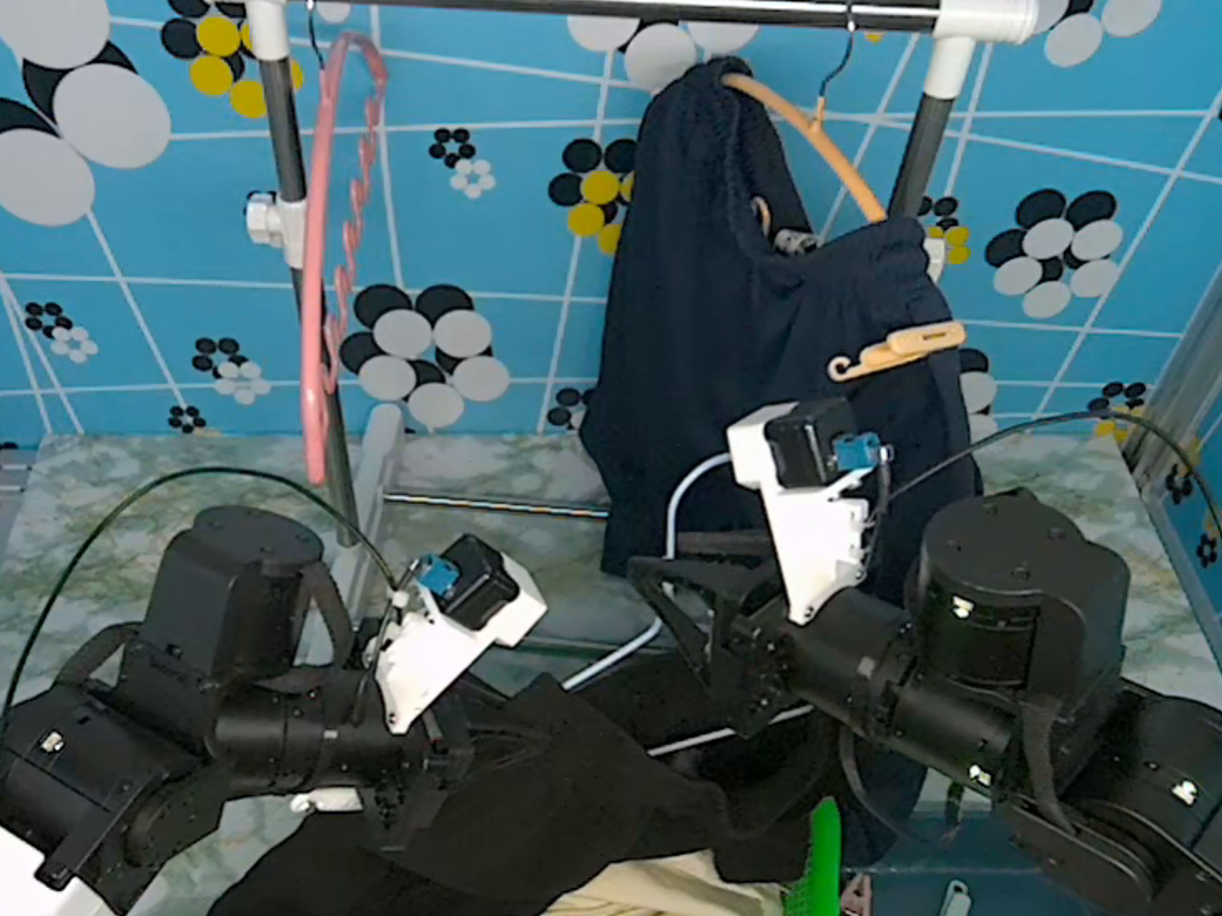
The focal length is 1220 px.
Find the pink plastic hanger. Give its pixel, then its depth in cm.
(315, 394), 70.9 cm
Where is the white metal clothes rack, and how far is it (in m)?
(359, 438), 1.191 m
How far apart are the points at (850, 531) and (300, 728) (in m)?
0.257
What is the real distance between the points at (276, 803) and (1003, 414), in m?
0.928
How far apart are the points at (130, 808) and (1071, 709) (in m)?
0.353
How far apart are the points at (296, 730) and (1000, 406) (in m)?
0.924
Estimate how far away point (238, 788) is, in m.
0.547
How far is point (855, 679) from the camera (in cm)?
52.4
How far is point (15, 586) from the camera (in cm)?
113.2
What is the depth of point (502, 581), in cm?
54.8
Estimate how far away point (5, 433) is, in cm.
125.5
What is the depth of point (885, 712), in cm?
51.6
